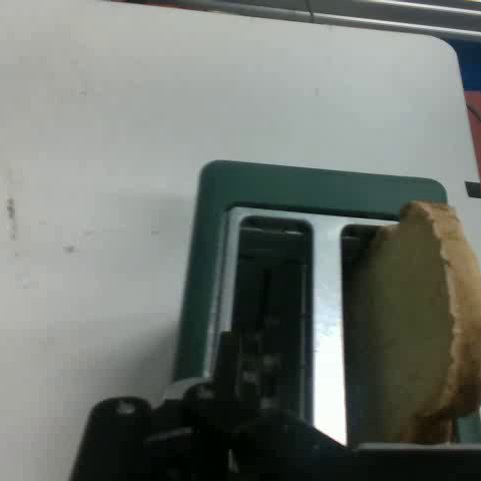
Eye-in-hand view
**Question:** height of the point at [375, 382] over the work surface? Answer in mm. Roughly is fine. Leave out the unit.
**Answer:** 146

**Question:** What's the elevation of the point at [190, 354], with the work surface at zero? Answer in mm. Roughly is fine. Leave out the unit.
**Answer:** 156

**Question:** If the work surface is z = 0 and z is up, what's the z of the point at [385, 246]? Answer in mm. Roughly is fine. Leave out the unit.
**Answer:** 167

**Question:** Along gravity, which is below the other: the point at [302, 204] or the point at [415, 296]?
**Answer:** point at [302, 204]

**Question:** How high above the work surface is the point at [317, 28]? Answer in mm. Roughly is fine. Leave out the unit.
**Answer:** 0

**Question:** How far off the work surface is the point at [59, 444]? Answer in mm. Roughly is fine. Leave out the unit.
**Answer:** 0

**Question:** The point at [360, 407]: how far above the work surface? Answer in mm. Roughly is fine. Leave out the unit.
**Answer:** 129

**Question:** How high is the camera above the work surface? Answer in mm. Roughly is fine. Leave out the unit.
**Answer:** 385

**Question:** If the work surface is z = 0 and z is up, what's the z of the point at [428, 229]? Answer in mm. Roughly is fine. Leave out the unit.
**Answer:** 203

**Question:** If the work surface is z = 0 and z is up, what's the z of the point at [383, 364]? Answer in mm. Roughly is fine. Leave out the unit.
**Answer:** 154

